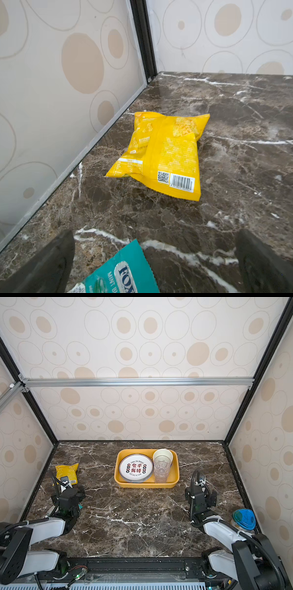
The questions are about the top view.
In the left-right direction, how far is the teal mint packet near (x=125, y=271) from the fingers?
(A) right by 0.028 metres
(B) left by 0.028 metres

(B) left by 0.028 metres

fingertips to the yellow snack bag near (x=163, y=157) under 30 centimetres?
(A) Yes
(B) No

(A) Yes

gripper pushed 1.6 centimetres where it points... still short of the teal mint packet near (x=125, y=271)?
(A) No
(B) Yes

(B) Yes

